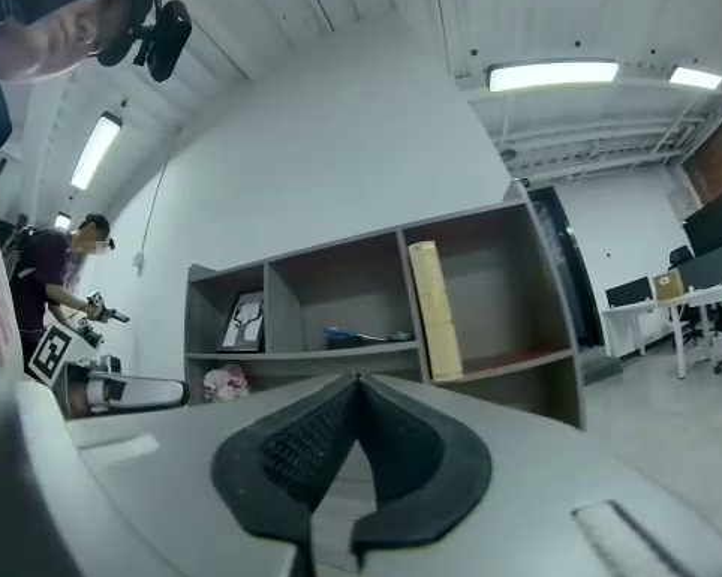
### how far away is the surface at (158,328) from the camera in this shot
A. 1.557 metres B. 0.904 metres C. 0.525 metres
B.

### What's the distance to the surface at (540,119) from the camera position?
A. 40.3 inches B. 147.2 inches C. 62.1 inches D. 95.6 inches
C.

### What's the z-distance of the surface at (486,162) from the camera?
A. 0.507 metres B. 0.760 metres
A.

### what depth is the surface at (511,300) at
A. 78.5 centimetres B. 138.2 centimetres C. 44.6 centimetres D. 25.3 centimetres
C.

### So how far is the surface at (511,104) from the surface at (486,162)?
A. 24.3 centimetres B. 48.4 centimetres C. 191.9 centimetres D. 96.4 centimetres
C.

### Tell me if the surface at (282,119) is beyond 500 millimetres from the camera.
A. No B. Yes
B.

